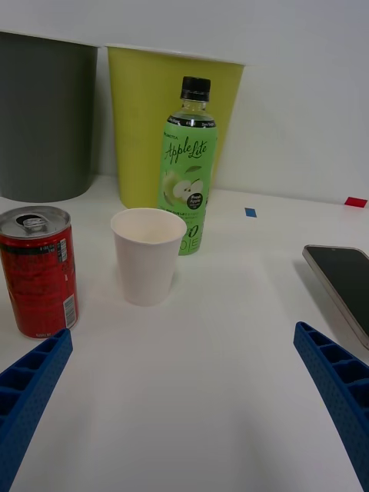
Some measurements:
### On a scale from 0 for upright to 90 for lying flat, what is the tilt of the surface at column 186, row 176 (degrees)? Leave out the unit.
1

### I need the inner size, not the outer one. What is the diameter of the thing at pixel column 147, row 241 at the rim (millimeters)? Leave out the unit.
62

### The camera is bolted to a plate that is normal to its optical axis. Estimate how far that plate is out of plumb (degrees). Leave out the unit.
31

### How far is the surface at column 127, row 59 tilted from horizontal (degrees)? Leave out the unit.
80

